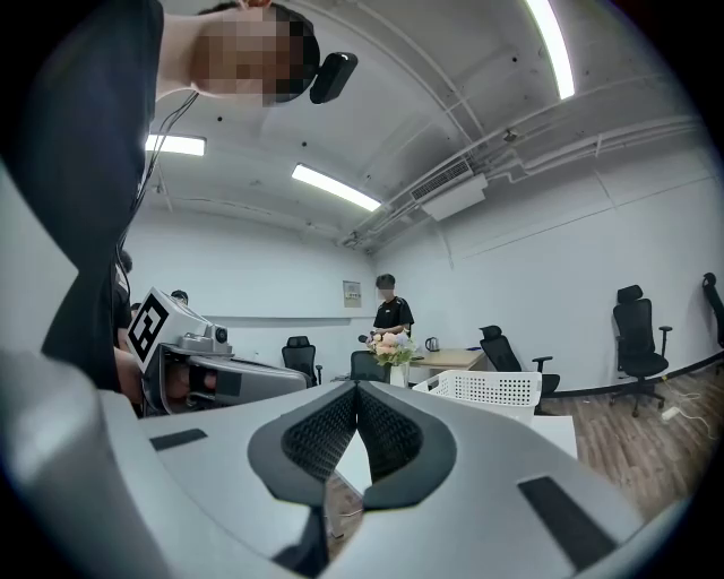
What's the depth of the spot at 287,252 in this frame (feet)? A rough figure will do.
9 feet.
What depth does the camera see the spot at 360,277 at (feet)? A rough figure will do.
12 feet.
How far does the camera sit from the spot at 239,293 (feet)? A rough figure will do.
7 feet.
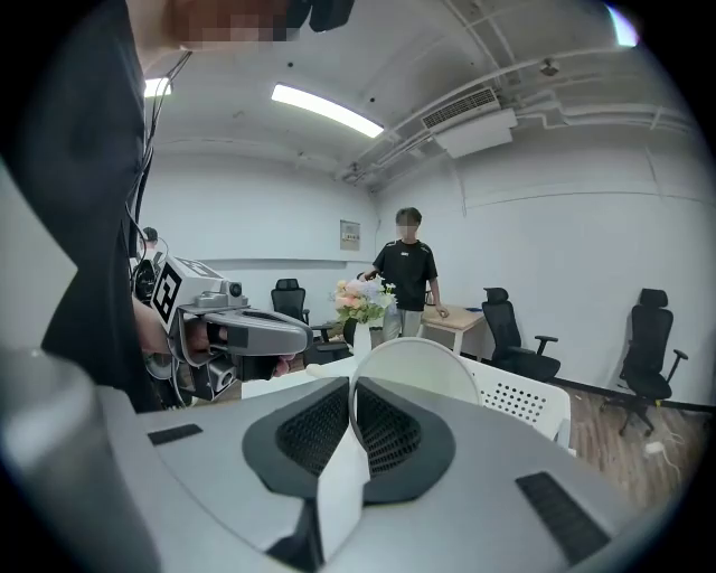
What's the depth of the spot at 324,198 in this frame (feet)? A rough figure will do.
9 feet.
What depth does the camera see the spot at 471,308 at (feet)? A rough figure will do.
7 feet.
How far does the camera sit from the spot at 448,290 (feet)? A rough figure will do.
8 feet.
